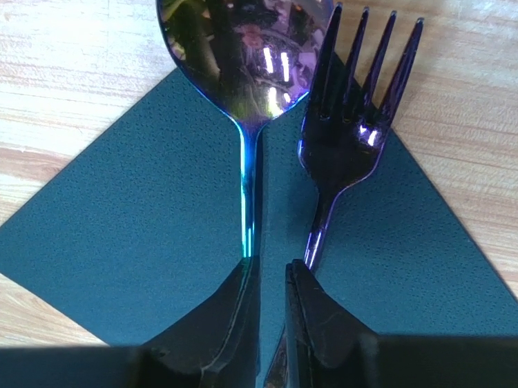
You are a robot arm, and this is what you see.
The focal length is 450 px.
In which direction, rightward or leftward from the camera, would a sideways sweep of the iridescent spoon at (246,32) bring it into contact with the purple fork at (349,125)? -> Rightward.
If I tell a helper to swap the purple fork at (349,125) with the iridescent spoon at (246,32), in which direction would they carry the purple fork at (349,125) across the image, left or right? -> Left.
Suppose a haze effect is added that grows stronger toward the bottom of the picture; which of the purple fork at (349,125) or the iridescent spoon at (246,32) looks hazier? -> The purple fork.
